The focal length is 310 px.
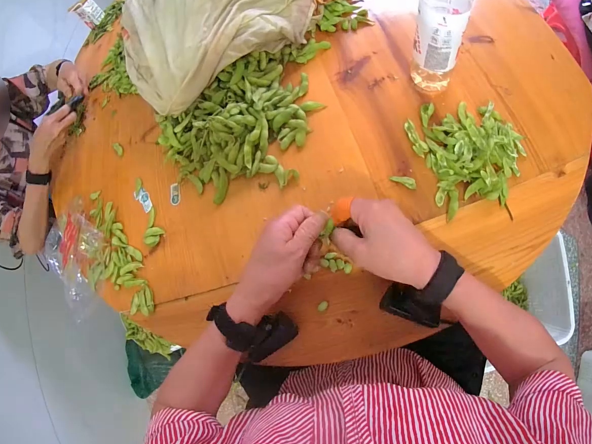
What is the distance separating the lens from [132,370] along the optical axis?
1054 millimetres

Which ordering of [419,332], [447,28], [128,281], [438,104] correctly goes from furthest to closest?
[128,281]
[438,104]
[419,332]
[447,28]

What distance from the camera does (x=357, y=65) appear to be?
1.396ft

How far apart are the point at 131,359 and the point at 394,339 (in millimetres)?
1120

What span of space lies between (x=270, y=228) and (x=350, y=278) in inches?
4.70

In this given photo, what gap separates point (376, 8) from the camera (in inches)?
17.50

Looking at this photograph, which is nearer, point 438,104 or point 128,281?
point 438,104

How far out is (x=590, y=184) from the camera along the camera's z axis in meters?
0.864

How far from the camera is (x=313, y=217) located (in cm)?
33.7

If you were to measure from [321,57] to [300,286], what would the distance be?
34.8 centimetres

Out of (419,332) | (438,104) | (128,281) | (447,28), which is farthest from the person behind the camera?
(128,281)

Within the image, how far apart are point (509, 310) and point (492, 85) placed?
33.5cm

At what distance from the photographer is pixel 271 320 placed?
347 mm

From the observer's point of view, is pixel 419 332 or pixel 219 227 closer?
pixel 419 332

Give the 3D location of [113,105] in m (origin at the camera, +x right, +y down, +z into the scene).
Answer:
(-0.380, -0.226, 0.525)

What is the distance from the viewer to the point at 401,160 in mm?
383

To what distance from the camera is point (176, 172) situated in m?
0.451

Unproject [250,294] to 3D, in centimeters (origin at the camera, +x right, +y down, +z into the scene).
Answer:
(-4.6, 7.2, 30.2)

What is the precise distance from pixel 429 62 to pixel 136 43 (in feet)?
1.530

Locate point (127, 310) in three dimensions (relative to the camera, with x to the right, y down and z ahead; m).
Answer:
(-0.268, 0.141, 0.426)

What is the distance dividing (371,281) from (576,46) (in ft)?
3.835

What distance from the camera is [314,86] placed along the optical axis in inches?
17.16

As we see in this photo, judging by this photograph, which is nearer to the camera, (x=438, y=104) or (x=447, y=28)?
(x=447, y=28)
